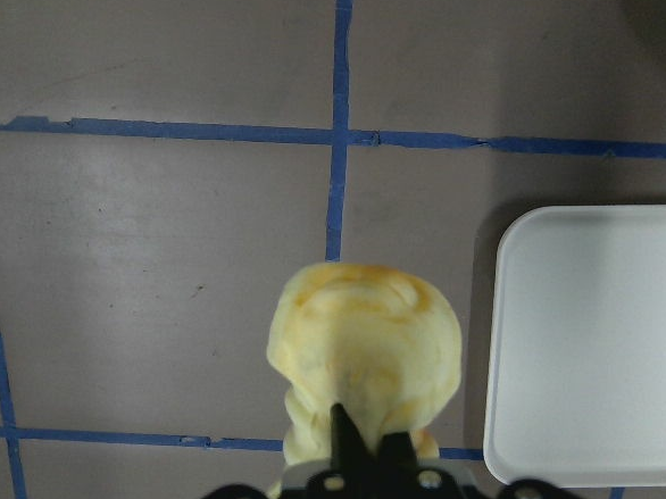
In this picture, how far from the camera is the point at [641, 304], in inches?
14.6 inches

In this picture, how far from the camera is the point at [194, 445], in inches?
16.1 inches

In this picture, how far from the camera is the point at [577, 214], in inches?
13.9 inches

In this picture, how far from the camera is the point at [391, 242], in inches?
14.3 inches

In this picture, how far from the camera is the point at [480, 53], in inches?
12.9 inches

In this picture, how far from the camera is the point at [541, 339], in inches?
15.0 inches

